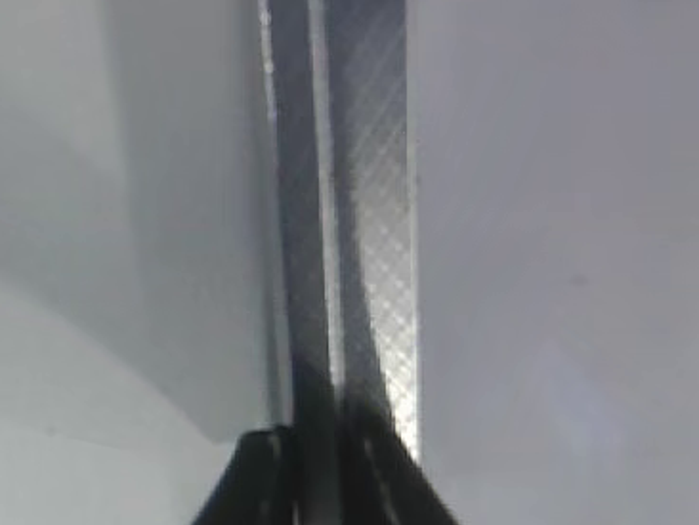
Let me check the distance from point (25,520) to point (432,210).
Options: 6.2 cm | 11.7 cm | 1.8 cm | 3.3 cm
6.2 cm
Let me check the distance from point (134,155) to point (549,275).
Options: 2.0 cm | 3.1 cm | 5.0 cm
5.0 cm
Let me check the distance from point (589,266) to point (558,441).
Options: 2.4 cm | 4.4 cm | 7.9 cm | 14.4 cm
2.4 cm
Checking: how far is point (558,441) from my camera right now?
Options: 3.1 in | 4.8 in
4.8 in
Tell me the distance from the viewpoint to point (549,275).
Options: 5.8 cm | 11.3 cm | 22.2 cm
11.3 cm
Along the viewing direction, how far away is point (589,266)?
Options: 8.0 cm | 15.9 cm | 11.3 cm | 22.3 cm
11.3 cm
